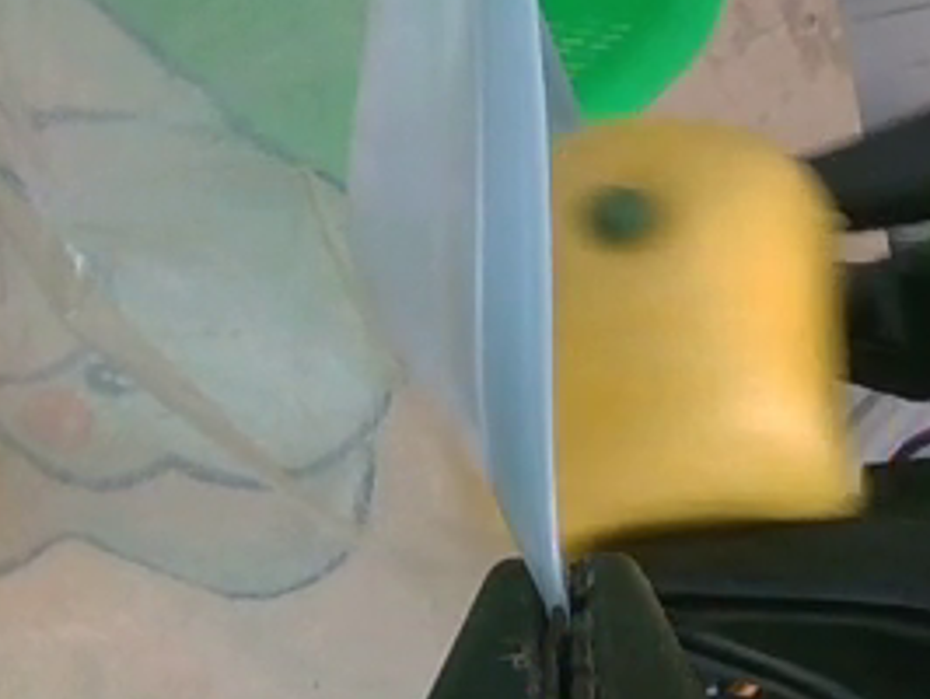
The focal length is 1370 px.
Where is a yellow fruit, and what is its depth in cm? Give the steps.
Position in the image: (697, 239)
Edge pixels: (676, 120), (713, 524)
Apparent size = sqrt((713 - 676)^2 + (524 - 120)^2) = 406 px
True size ≈ 4.5 cm
Depth = focal length * true size / apparent size = 1370 * 4.5 / 406 = 15.2 cm
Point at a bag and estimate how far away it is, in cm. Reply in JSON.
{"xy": [120, 449], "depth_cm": 29.5}
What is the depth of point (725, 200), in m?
0.152
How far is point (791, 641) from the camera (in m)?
0.158
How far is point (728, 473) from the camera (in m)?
0.145
